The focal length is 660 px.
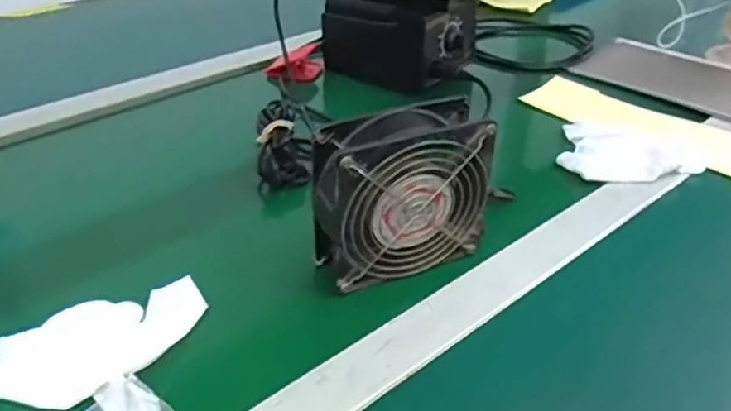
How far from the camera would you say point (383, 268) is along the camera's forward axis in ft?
1.551

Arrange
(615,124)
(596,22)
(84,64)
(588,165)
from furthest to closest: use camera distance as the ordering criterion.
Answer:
(596,22)
(84,64)
(615,124)
(588,165)

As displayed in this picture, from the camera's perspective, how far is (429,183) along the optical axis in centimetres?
45.1

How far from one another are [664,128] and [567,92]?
0.412 feet

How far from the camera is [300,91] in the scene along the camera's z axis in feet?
2.701

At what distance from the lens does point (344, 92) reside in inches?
30.84

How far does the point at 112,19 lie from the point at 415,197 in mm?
718

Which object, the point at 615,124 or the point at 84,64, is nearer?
the point at 615,124

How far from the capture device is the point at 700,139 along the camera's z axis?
0.643 m

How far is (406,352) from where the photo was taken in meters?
0.419

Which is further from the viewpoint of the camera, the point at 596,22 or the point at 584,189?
the point at 596,22

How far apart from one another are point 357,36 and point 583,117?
0.262 meters

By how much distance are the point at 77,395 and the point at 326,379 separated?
14.4 centimetres

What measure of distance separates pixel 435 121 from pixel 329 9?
13.89 inches

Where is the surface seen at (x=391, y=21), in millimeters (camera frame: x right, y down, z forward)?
(28, -198, 705)

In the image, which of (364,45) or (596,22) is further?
(596,22)

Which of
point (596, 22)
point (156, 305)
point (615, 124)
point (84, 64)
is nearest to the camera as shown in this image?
point (156, 305)

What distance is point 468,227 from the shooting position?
496 millimetres

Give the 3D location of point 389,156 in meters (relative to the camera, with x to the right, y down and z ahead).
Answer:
(0.016, -0.031, 0.423)

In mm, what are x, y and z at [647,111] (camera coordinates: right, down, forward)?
(302, -101, 697)

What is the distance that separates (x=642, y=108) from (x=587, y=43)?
0.705ft

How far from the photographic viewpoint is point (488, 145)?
455mm

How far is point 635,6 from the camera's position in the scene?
60.74 inches
